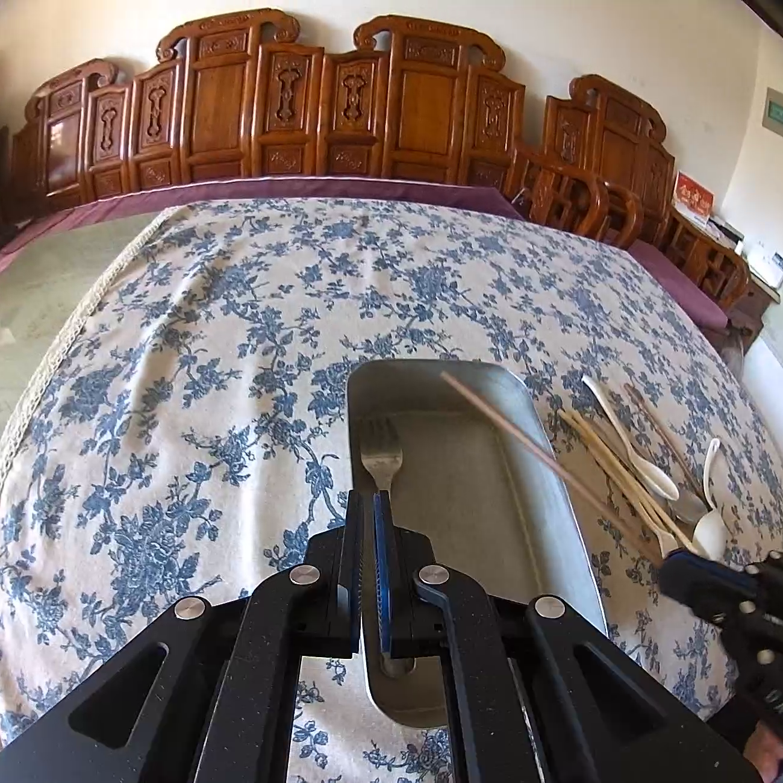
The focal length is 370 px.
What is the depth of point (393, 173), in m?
1.06
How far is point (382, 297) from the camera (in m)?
0.37
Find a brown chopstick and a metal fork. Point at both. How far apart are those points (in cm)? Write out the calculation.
Brown chopstick: pixel (468, 393), depth ≈ 25.9 cm
Metal fork: pixel (381, 455), depth ≈ 23.0 cm
Gap across the image ≈ 7.5 cm
Depth gap = 25.9 - 23.0 = 2.9 cm
Distance = sqrt(gap across the image^2 + depth gap^2) = sqrt(7.5^2 + 2.9^2) = 8.0 cm
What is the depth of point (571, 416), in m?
0.30
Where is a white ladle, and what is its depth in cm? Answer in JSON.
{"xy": [652, 474], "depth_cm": 25.1}
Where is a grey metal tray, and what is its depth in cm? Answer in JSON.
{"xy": [495, 515], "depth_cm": 22.9}
